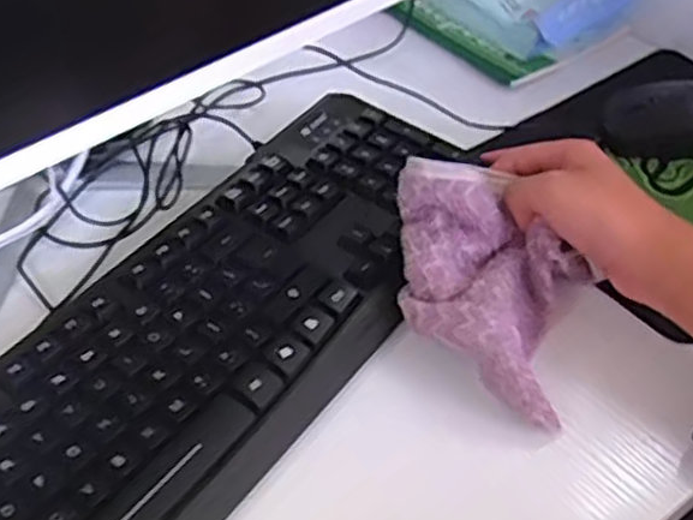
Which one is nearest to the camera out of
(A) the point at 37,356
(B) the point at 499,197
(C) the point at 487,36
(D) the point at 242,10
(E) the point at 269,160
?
(A) the point at 37,356

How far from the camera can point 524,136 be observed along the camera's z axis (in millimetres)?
587

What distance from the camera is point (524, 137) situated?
1.927 ft

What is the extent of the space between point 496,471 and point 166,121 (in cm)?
32.8

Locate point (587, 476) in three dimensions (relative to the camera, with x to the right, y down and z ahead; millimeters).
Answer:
(124, 111, 412)

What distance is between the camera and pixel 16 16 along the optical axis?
81.5cm

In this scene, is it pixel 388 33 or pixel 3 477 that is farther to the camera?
pixel 388 33

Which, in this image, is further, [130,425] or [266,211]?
[266,211]

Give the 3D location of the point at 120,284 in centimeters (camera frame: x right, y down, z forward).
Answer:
(-12.6, 1.4, 45.9)

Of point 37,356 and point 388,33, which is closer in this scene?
point 37,356

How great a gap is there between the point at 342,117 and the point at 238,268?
0.517ft

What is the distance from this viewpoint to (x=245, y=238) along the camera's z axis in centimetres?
48.3

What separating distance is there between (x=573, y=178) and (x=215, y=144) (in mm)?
248

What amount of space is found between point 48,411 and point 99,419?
2.5 cm

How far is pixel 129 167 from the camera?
55.6 centimetres

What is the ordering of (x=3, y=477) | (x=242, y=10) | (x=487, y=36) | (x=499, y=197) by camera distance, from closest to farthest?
1. (x=3, y=477)
2. (x=499, y=197)
3. (x=487, y=36)
4. (x=242, y=10)

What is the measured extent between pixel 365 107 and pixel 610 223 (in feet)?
0.695

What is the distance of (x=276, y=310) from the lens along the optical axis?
1.462 feet

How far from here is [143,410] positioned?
402 mm

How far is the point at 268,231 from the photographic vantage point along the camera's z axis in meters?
0.489

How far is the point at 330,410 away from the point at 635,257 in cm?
17.7

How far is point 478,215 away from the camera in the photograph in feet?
1.503

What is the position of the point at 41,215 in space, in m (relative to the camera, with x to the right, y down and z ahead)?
(-0.195, -0.028, 0.528)
